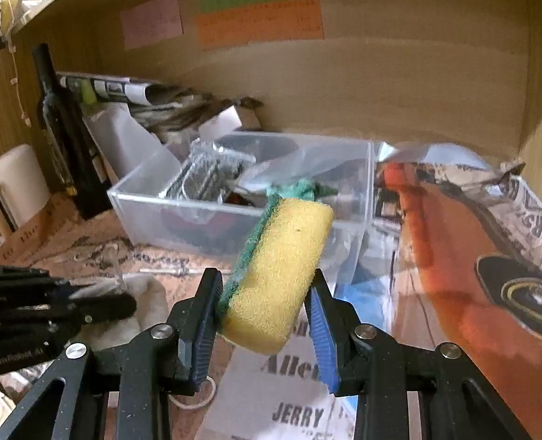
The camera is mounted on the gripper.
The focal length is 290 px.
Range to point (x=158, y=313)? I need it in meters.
about 0.189m
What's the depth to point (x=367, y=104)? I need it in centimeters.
about 38.4cm
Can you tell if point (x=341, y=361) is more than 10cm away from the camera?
no
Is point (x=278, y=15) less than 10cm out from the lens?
no
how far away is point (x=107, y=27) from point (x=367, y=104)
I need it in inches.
about 21.0in
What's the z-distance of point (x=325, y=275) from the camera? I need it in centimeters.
about 24.9cm
